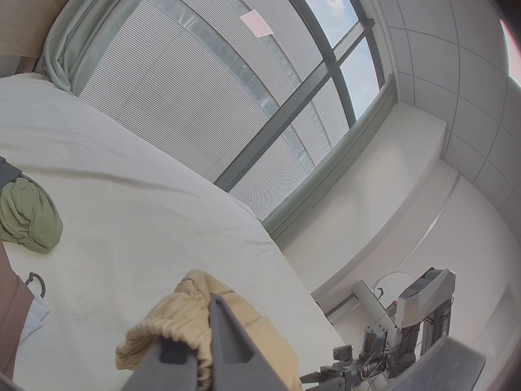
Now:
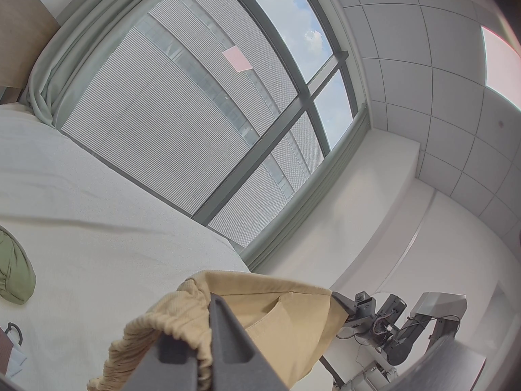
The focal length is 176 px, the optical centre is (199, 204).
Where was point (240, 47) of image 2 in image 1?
[259, 11]
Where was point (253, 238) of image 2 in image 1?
[271, 211]
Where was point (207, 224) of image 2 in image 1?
[228, 192]
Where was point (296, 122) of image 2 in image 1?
[318, 91]
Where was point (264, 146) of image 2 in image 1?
[284, 117]
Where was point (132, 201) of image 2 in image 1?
[154, 166]
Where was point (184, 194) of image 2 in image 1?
[203, 163]
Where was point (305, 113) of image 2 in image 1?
[330, 80]
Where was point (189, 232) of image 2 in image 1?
[210, 198]
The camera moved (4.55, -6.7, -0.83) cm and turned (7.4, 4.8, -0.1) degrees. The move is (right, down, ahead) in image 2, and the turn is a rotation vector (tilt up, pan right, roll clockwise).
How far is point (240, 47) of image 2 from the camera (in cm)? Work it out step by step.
Same point in image 1: (259, 11)
Lens distortion: too large to triangulate
Depth ≈ 103.7 cm
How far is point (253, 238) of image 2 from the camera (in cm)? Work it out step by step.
Same point in image 1: (271, 211)
Lens distortion: small
Corrected for the turn = (271, 211) rotated by (-7.4, -4.8, 0.1) degrees = (255, 234)
Disparity in y = 234 − 238 = -4 px, too small to triangulate
Depth ≈ 194.9 cm
